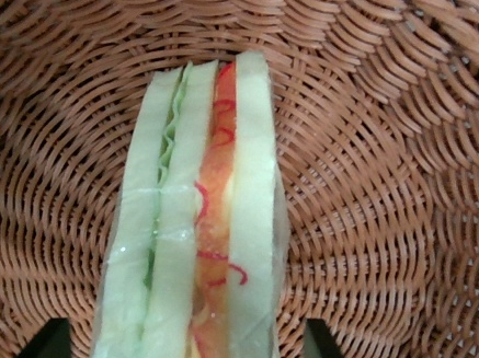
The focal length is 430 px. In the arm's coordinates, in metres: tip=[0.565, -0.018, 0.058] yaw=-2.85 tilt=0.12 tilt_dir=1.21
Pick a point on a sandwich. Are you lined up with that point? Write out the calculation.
Sandwich: pixel (197, 296)
Where the gripper would land: (202, 276)
Gap right in the picture ≈ 0.008 m
Gap up in the picture ≈ 0.035 m (measured parallel to the ground, though from here the point appears below the landing spot)
Picture right, in the arm's axes = (cos(yaw), sin(yaw)) = (cos(-2.85), sin(-2.85)) = (-0.958, -0.287)
Picture up, in the arm's axes = (-sin(yaw), cos(yaw)) = (0.287, -0.958)
Move = gap right × picture right + gap up × picture up = 0.008 × (-0.958, -0.287) + 0.035 × (0.287, -0.958) = (0.002, -0.036) m
Target = tip + move = (0.565, -0.018) + (0.002, -0.036) = (0.567, -0.054) m
Length of the move = √(0.002² + (-0.036)²) = 0.036 m
Lined up (within 0.02 m)? 0.036 ≥ 0.02, so no
